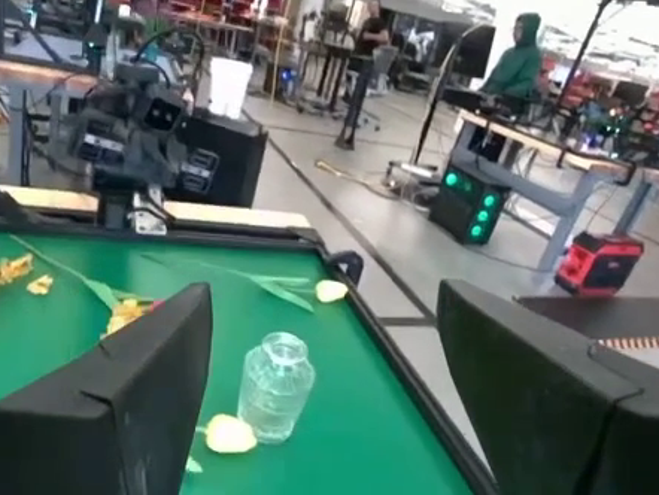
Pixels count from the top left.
EE-frame vertical error the vase: Down 25 cm
forward end effector travel left to the vase: 29 cm
